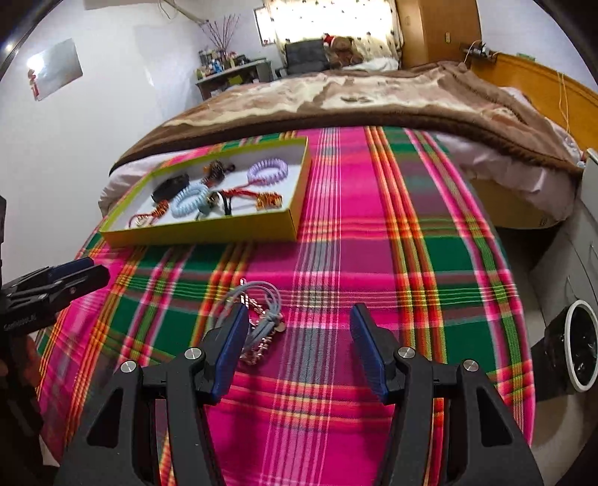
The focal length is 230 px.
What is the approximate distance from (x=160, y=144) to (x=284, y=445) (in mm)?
796

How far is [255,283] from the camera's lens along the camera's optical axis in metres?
0.153

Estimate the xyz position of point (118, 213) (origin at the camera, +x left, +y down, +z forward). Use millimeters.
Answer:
(270, -57, 267)

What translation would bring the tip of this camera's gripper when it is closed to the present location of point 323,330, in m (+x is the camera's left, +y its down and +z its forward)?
(-0.015, 0.013, 0.008)

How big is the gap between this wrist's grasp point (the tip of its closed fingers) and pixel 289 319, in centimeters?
2.1

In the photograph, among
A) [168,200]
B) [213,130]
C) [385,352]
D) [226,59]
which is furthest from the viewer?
[226,59]

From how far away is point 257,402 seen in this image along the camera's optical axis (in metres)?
0.112

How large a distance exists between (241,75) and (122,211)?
2525 millimetres

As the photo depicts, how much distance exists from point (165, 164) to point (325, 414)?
51.4 cm

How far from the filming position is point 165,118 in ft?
5.091

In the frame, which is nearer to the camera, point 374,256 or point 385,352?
point 385,352

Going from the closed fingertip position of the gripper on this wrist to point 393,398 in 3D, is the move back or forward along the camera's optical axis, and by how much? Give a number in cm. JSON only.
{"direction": "back", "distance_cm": 6.8}

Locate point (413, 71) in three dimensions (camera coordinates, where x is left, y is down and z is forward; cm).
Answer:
(-86.0, -133.6, 114.9)

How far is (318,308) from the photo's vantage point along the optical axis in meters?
0.149

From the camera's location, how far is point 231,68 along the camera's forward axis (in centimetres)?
191.1

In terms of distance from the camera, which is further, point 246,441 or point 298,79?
point 298,79

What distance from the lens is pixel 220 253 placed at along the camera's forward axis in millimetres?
199

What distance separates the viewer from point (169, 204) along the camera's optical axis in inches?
11.09

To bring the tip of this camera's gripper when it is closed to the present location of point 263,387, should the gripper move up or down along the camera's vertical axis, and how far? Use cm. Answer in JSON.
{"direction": "down", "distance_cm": 4.4}

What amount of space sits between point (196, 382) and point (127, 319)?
0.535 feet

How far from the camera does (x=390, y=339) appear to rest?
83mm

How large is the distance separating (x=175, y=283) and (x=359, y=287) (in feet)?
0.512

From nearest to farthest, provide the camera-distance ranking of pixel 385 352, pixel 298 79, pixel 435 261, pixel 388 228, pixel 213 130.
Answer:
pixel 385 352, pixel 435 261, pixel 388 228, pixel 213 130, pixel 298 79

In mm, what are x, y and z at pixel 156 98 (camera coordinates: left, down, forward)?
(1221, -1324, 1378)

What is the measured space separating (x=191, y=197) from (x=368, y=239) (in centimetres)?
23.2

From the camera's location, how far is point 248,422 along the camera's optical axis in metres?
0.104

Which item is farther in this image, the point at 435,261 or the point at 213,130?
the point at 213,130
